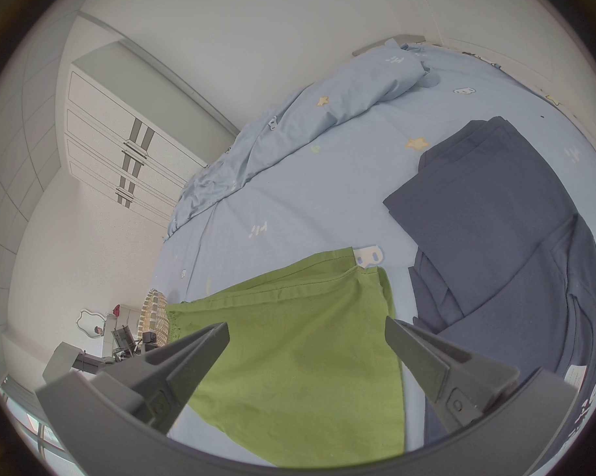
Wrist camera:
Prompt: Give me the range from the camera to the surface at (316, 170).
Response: Approx. 32.7 centimeters

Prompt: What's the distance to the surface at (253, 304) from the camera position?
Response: Approx. 23.0 centimeters

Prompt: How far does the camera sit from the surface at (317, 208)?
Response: Approx. 27.6 centimeters

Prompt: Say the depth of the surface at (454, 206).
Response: Approx. 14.0 centimeters

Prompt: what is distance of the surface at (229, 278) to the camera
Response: Approx. 34.0 centimeters

